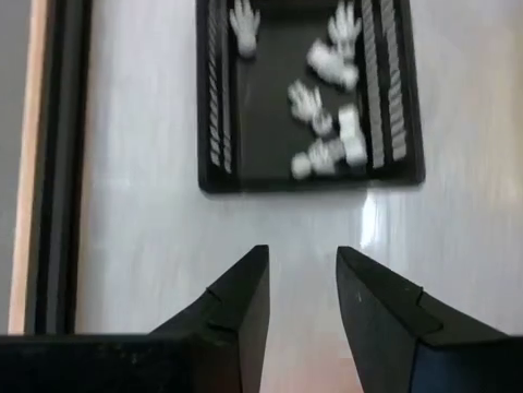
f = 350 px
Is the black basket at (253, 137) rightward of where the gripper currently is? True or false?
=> false
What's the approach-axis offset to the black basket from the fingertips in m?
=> 0.133 meters
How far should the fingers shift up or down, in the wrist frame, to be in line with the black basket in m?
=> up: 0.016 meters
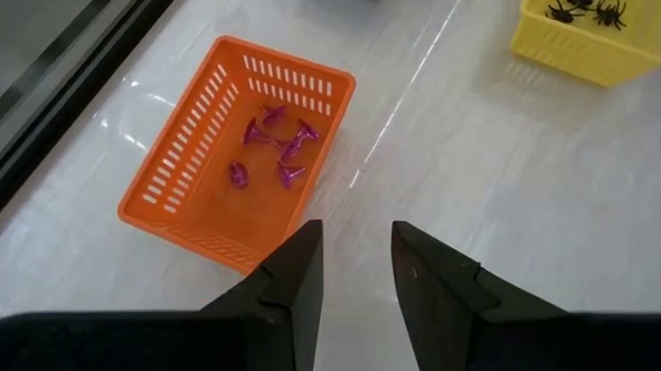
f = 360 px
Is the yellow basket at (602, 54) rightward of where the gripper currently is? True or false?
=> true
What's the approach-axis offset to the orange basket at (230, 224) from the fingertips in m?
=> 0.156 meters
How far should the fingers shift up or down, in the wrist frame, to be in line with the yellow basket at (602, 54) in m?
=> up: 0.048 meters
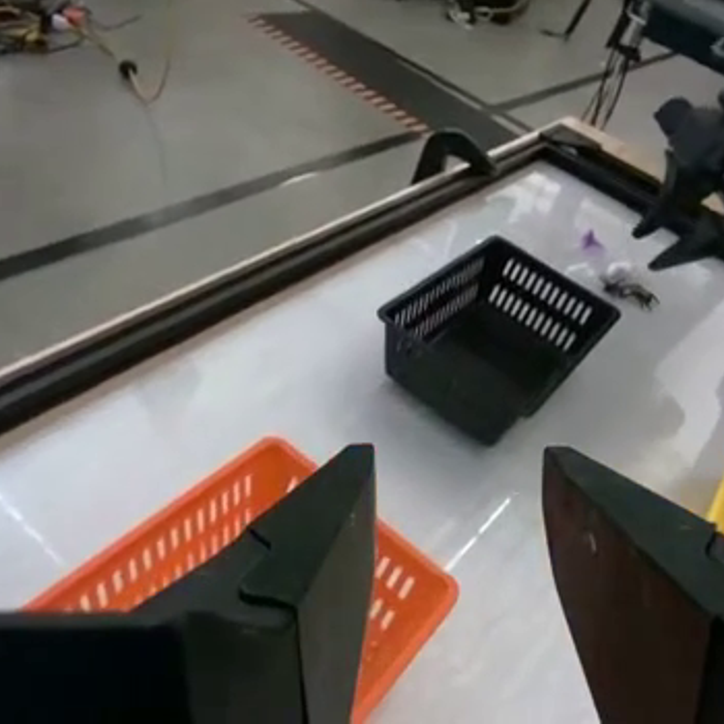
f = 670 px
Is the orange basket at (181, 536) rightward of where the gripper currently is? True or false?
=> false
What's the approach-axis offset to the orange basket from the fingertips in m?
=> 0.145 meters
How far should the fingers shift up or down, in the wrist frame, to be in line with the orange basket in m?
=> down: 0.113 meters
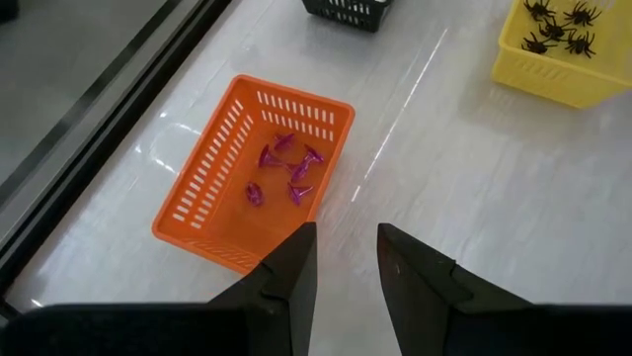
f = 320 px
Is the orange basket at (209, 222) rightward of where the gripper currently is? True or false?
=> false
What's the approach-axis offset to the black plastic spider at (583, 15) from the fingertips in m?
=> 0.276 meters
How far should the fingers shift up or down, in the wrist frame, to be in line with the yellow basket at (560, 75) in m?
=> up: 0.048 meters
